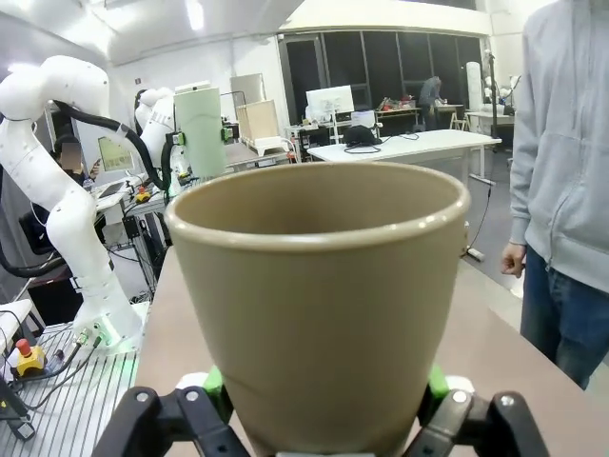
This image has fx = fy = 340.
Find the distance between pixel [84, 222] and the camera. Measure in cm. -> I'd say 65.5 centimetres.
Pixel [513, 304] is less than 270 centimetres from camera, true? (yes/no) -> Yes.
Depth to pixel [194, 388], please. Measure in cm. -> Its depth is about 9.3 centimetres.
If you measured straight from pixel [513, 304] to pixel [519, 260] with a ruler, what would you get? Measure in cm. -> They're about 130.7 centimetres apart.
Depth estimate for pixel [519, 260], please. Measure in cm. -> Estimated at 73.4 centimetres.
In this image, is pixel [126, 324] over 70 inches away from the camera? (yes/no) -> No.
